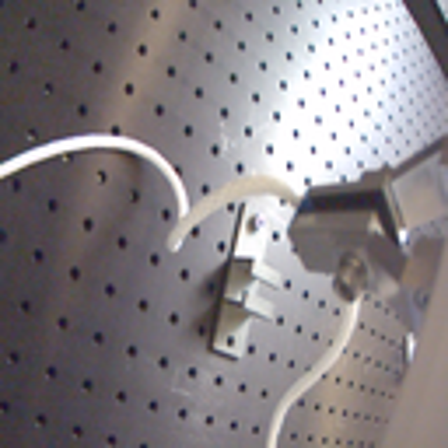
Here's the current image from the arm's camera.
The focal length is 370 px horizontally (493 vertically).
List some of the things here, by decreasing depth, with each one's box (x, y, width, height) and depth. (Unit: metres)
silver metal bracket: [214, 203, 70, 157], 0.255 m
white cable: [0, 133, 189, 84], 0.218 m

